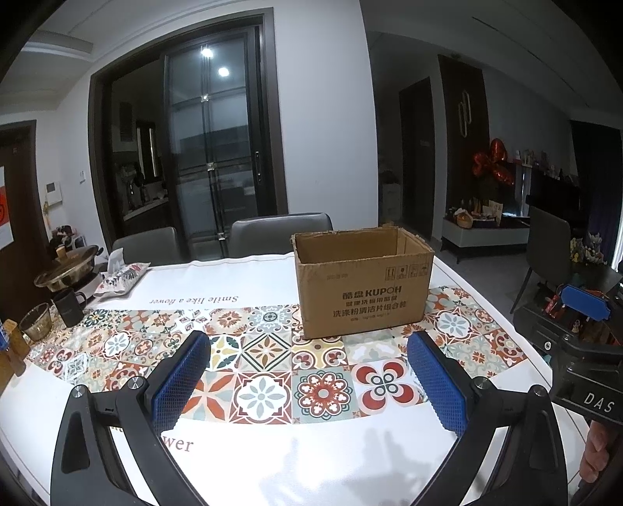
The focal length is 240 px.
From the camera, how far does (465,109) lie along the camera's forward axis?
5.675 ft

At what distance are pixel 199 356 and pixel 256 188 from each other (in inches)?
60.91

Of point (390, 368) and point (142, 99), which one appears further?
point (142, 99)

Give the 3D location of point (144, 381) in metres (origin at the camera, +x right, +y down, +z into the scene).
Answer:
(-0.060, 0.042, 0.064)

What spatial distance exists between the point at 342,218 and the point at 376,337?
48.10 inches

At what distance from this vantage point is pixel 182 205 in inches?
60.57

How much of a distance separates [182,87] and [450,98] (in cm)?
251.6

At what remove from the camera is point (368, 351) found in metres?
0.382

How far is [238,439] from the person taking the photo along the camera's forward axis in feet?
0.797

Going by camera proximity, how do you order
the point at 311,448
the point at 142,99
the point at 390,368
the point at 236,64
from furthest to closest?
the point at 142,99 > the point at 236,64 > the point at 390,368 > the point at 311,448

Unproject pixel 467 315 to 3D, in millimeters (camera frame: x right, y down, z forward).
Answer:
(339, 109, 423)

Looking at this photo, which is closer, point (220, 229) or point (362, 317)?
point (362, 317)

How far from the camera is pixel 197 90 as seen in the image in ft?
3.899

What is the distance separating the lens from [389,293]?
38.7cm

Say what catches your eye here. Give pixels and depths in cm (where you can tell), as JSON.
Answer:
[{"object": "cardboard box", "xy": [364, 282], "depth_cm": 37.2}, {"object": "patterned tile cloth", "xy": [257, 366], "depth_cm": 36.6}, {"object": "printed pouch", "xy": [121, 274], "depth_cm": 60.2}, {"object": "glass bowl", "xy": [37, 321]}, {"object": "black mug", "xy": [68, 308]}, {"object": "pot", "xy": [66, 267]}]

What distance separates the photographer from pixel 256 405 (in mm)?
296

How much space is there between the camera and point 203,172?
145.2 centimetres

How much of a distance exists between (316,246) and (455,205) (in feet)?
8.175
